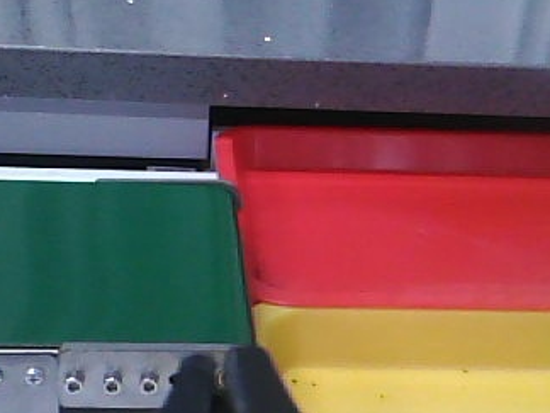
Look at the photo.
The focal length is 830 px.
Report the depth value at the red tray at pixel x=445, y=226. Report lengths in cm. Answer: 58.0 centimetres
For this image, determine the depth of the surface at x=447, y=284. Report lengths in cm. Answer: 51.4 centimetres
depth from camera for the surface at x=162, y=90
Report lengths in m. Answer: 0.599 metres
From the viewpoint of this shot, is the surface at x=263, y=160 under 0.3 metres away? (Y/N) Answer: N
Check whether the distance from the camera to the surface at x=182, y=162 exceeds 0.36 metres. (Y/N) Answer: Y
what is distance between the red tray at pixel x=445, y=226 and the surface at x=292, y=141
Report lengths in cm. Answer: 13.3 centimetres
